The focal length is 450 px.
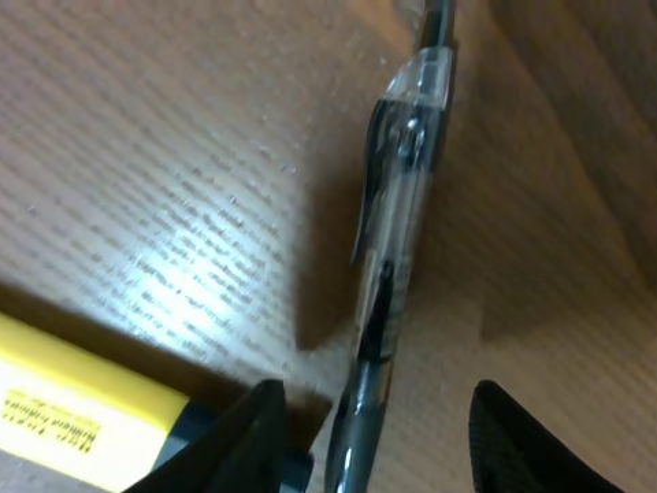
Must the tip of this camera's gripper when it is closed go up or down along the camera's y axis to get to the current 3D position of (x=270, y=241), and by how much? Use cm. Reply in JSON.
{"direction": "up", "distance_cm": 3.5}

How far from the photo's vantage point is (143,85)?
0.10 meters

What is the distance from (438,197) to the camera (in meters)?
0.10

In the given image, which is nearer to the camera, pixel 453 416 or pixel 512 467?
pixel 512 467

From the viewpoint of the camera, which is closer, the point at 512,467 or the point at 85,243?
the point at 512,467

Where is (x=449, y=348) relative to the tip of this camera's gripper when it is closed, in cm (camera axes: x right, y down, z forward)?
(2.1, -0.8, 1.4)

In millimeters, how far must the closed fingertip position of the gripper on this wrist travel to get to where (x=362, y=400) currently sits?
11

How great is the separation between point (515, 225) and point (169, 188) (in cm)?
7.9

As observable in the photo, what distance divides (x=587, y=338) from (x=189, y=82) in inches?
4.39

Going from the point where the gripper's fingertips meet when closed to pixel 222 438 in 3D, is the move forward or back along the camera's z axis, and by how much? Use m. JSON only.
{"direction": "back", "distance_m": 0.026}

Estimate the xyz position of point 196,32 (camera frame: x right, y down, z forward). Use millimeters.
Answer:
(-27, -44, 94)

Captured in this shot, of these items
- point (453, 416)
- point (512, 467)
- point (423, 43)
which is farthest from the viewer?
point (453, 416)

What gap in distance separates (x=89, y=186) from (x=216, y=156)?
0.03 meters

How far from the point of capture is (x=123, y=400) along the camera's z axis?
0.10m

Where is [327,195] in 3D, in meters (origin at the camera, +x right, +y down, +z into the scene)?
(0.000, -0.012, 0.101)

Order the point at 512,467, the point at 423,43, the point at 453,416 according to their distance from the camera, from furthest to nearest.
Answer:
1. the point at 453,416
2. the point at 423,43
3. the point at 512,467

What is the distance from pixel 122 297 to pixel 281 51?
0.07 meters

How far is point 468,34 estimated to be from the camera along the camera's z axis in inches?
3.58

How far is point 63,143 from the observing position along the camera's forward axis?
10.1cm

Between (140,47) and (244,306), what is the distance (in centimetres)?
6.0

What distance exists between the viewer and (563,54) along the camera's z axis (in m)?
0.09

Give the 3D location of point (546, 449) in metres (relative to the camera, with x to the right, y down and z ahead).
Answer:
(0.032, 0.030, 0.061)

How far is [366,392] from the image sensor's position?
0.10m

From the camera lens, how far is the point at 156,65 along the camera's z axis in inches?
3.79

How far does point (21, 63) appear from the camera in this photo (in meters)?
0.10

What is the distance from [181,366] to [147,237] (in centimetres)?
3.3

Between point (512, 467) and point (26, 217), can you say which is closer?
point (512, 467)
